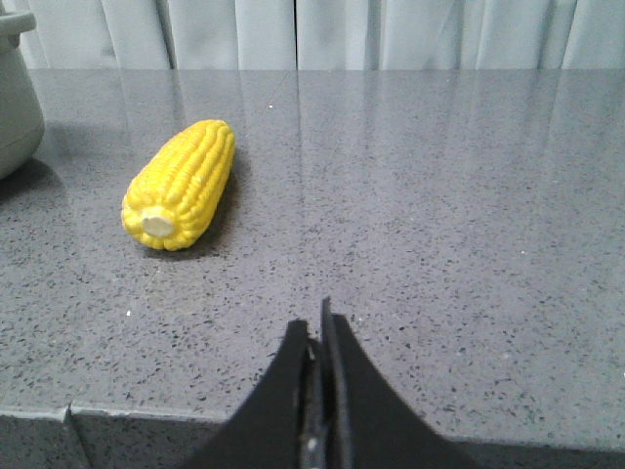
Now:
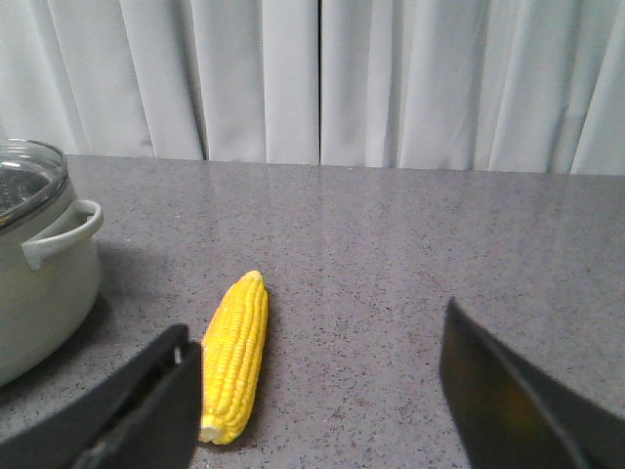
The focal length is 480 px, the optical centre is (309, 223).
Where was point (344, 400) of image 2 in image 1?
[321, 220]
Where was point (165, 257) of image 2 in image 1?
[122, 130]
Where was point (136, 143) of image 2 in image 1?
[97, 51]
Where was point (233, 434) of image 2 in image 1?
[189, 233]
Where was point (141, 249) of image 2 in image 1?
[95, 125]
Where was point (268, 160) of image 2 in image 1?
[240, 67]
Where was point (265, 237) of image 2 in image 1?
[235, 115]
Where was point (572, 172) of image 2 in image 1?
[564, 67]
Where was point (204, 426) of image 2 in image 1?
[151, 216]
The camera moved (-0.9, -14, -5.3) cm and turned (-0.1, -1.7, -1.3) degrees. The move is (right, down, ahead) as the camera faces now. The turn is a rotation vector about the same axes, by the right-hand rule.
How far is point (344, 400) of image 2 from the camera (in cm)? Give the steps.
In image 1: (321, 220)
Lens distortion: small
Without the rotation = (321, 220) rotated by (0.1, 1.7, 1.3) degrees = (335, 220)
Disparity in y = 220 − 400 = -180 px
Pixels from centre = 220 − 223 = -3 px
Depth = (focal length × move down − pixels from centre × move ahead) / disparity = (480 × (-14) − (-3) × (-5.3)) / (-180) = (-6720 − 15.9) / (-180) = -6735.9 / (-180) = 37.4 cm
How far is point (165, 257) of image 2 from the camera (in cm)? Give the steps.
In image 1: (122, 130)
Lens distortion: small
Without the rotation = (122, 130) rotated by (0.1, 1.7, 1.3) degrees = (140, 126)
Disparity in y = 126 − 257 = -131 px
Pixels from centre = 126 − 223 = -97 px
Depth = (focal length × move down − pixels from centre × move ahead) / disparity = (480 × (-14) − (-97) × (-5.3)) / (-131) = (-6720 − 514.1) / (-131) = -7234.1 / (-131) = 55.2 cm
